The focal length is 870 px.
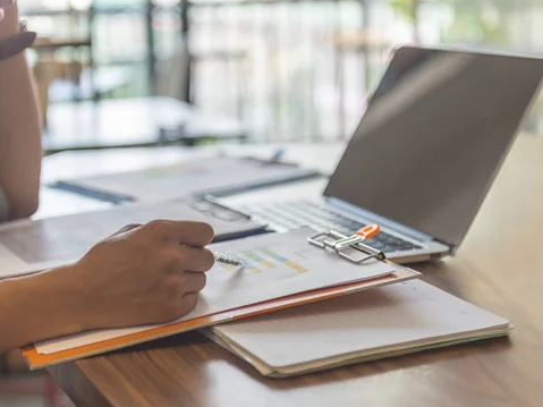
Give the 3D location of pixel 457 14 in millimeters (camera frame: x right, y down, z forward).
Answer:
(1157, -1178, 5447)

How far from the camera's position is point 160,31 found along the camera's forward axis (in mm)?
4976

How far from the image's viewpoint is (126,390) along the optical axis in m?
0.62

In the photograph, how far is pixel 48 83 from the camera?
266 centimetres

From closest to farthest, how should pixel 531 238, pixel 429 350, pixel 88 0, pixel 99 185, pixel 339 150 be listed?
1. pixel 429 350
2. pixel 531 238
3. pixel 99 185
4. pixel 339 150
5. pixel 88 0

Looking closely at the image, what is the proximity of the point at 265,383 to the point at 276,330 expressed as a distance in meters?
0.08

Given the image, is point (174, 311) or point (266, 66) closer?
point (174, 311)

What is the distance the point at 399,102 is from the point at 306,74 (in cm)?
437

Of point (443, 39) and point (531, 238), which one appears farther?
point (443, 39)

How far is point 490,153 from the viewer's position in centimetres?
96

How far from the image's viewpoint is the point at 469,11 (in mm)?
5483

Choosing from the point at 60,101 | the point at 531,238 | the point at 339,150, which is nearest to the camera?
the point at 531,238

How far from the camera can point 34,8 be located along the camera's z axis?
4354mm

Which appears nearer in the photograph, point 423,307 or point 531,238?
point 423,307

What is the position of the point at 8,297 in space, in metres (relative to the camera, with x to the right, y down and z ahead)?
(-0.21, 0.08, 0.71)

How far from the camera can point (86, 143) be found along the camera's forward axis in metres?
2.22

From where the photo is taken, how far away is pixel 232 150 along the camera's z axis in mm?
1578

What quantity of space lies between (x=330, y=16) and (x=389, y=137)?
4.28 metres

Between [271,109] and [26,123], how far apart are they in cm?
425

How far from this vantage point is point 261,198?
1222 millimetres

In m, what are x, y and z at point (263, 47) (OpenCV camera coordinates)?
(-0.05, -0.95, 5.32)

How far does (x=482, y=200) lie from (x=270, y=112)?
453 centimetres

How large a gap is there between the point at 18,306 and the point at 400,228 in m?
0.47
